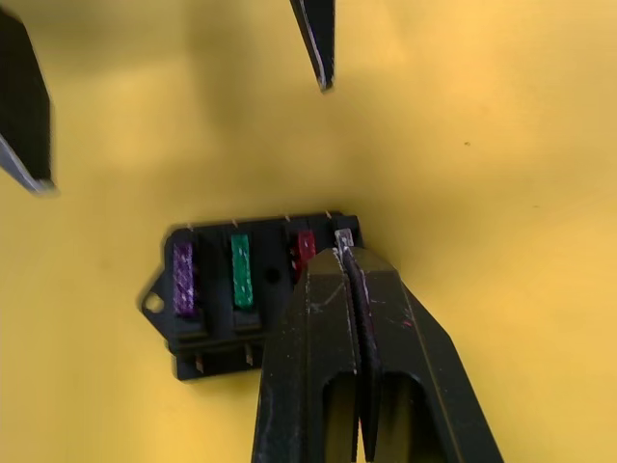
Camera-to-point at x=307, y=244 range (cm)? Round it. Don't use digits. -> twelve centimetres
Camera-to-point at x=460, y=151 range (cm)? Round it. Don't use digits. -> fourteen centimetres
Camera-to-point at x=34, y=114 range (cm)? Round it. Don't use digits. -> ten centimetres
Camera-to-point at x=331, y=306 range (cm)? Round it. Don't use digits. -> seven centimetres
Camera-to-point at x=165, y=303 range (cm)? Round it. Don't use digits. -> twelve centimetres
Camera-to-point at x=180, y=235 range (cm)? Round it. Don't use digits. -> thirteen centimetres
